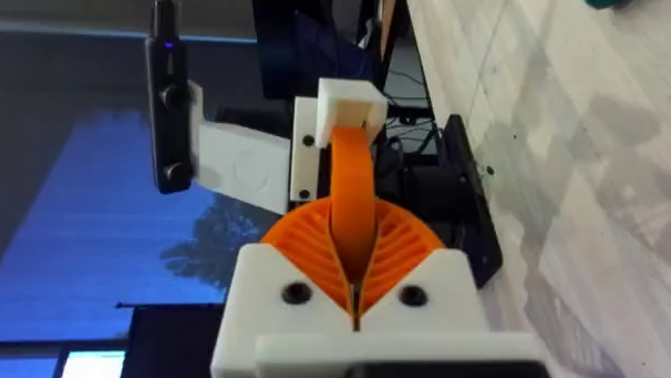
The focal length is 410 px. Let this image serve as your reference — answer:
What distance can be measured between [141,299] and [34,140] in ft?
4.13

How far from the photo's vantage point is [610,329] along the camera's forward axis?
0.790 feet

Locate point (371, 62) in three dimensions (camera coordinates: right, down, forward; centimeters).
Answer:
(8.3, -29.2, 92.8)

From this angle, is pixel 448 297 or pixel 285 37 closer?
pixel 448 297

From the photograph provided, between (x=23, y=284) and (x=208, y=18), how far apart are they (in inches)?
78.33

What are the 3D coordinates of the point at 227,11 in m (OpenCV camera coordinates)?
(-0.756, -1.245, 2.842)

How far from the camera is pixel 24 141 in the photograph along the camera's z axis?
2493 mm

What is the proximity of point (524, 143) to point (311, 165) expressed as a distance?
7.35 inches

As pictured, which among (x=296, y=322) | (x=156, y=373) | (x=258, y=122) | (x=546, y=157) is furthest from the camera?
(x=156, y=373)

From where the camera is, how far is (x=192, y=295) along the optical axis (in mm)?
2151

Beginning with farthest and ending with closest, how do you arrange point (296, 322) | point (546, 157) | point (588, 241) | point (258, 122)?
point (258, 122)
point (546, 157)
point (588, 241)
point (296, 322)

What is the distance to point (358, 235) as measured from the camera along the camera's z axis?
0.465 feet

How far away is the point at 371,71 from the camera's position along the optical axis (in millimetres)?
943

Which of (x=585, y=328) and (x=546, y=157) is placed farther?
(x=546, y=157)

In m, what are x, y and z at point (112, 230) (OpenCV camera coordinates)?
(-1.237, 0.227, 2.281)

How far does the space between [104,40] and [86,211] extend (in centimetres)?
136.7

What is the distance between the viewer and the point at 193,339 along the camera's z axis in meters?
1.72

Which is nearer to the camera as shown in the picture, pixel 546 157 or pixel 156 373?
pixel 546 157

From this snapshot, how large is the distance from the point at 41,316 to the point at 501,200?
2.40 m

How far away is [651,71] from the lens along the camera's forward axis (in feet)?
0.70

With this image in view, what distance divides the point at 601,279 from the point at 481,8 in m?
0.31

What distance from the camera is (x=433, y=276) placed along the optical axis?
11.7cm

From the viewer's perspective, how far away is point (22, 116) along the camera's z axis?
8.433 feet
